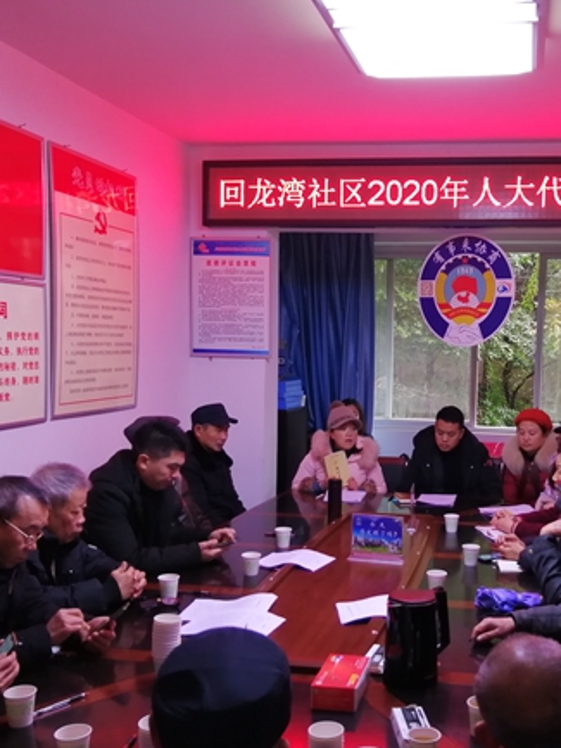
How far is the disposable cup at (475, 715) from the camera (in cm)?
197.5
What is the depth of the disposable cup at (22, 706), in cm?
194.2
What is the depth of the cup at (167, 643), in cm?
225.2
